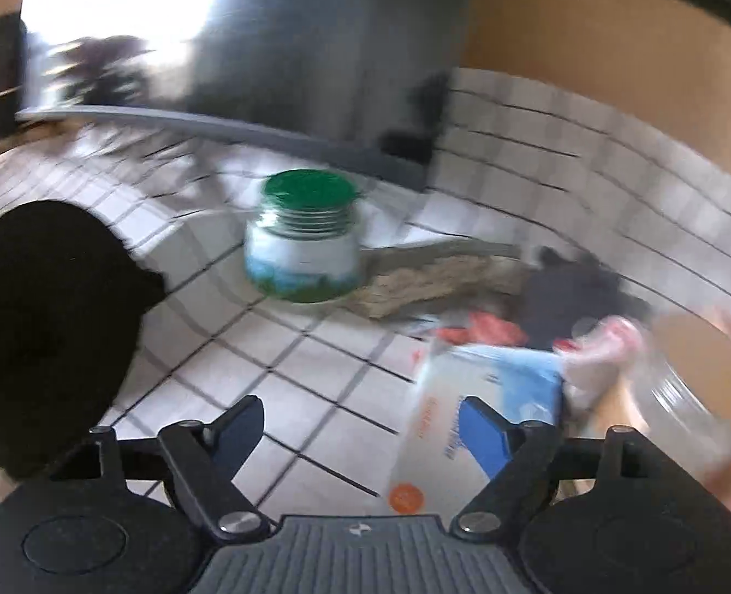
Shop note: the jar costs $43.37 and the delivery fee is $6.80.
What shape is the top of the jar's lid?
Round
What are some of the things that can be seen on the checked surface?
A lidded jar, a white and blue packet, a clear container and some crumpled items
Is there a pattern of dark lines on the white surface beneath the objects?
Yes, a grid of dark lines
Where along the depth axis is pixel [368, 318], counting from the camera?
284 mm
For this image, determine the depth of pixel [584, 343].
183 mm
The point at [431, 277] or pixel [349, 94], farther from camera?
The point at [431, 277]
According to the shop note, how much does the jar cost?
$43.37
